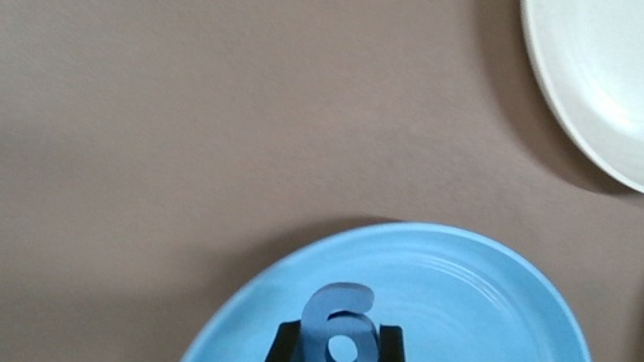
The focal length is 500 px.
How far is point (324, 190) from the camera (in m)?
0.22
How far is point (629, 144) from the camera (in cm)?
25.2
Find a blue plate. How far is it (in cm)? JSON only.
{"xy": [487, 325], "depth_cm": 23.8}
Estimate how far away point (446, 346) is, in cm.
23.5
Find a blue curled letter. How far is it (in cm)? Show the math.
Position in the image: (337, 306)
Endpoints: (302, 339), (376, 333)
Apparent size = √((376 − 302)² + (339 − 333)²) = 74 px
Actual size ≈ 2.3 cm
Distance from the camera = focal length × actual size / apparent size = 500 × 2.3 / 74 = 15.5 cm
